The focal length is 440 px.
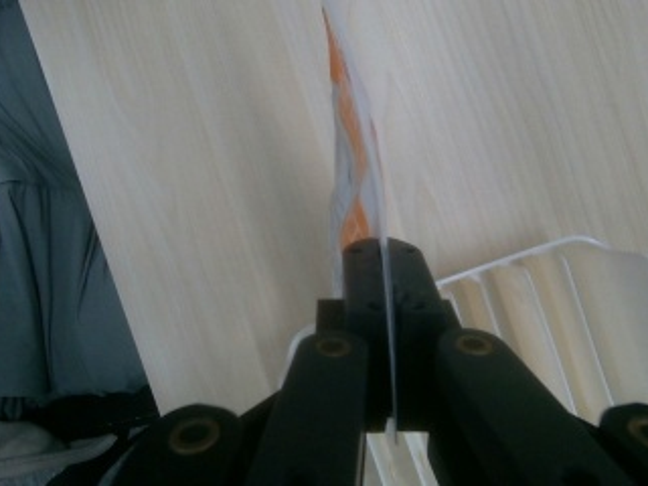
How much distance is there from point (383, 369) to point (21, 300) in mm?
417

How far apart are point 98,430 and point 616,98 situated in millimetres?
603

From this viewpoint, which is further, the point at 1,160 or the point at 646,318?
the point at 1,160

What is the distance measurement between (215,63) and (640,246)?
361 millimetres

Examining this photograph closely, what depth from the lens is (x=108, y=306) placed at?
0.412m

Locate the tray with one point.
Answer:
(608,304)

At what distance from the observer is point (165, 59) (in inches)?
13.71

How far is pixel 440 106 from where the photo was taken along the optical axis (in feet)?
1.110

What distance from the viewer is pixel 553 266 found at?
32.4 cm

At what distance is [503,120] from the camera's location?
0.336 meters

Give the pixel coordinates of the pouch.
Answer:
(355, 173)

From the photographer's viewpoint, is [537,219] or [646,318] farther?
[537,219]

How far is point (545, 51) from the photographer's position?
1.093 ft

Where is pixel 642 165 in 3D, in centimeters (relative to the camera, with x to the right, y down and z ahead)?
(24.8, -6.0, 33.1)

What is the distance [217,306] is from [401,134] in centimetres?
19.7

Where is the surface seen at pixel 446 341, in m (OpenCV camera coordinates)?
(0.021, 0.016, 0.073)

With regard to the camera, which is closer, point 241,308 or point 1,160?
point 241,308

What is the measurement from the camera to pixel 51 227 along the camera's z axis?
41.2cm

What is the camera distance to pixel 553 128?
0.334m
